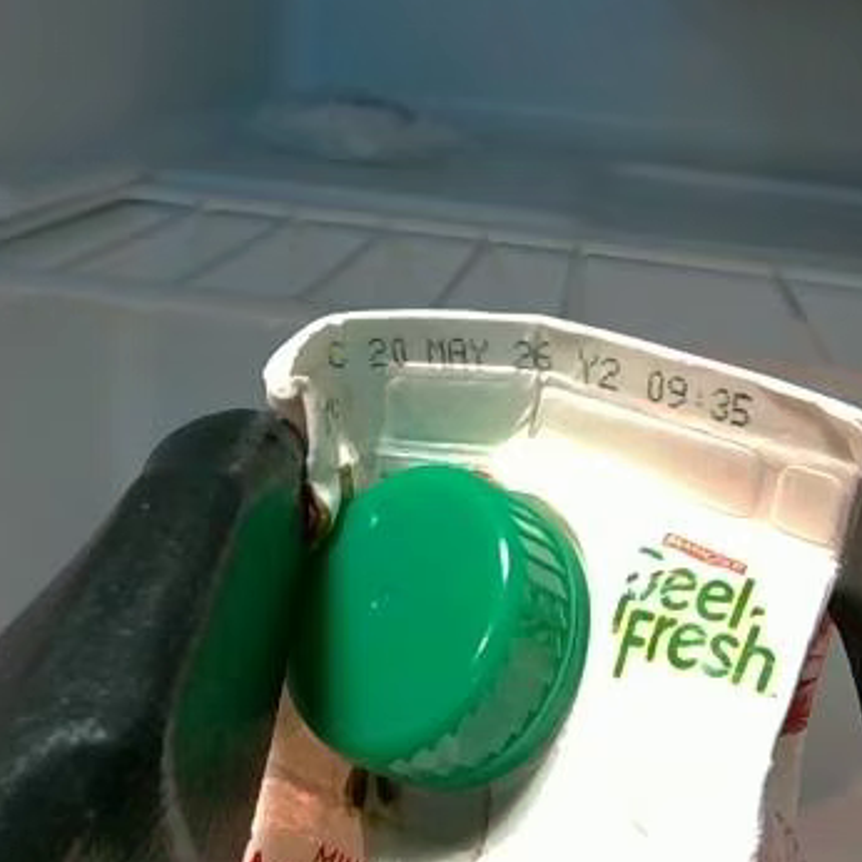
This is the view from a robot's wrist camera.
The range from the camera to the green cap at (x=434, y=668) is 8.1 cm.
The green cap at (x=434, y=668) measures 2.4 cm across.
